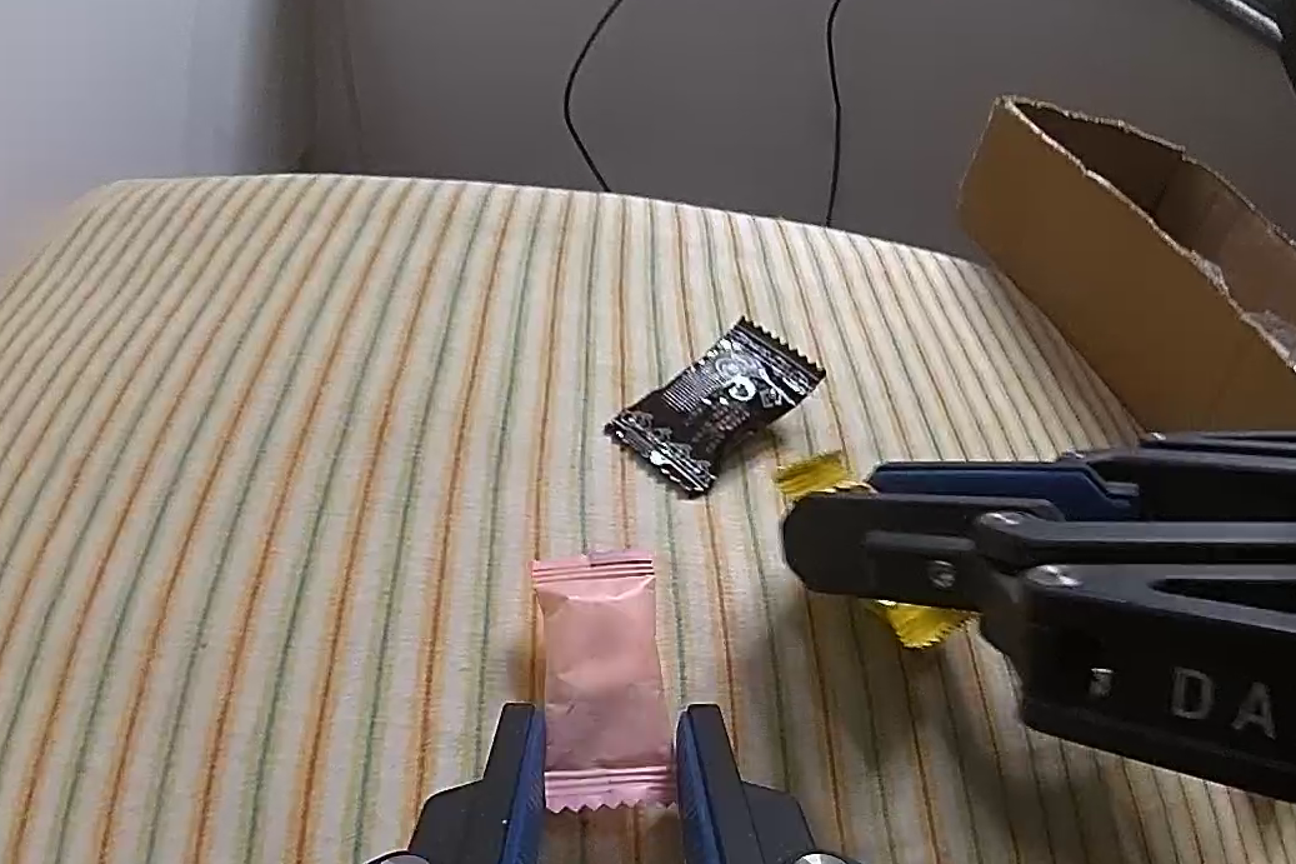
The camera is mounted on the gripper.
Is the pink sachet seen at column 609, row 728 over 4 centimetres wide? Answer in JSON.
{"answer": false}
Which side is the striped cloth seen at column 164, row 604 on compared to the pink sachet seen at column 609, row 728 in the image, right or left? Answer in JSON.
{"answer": "left"}
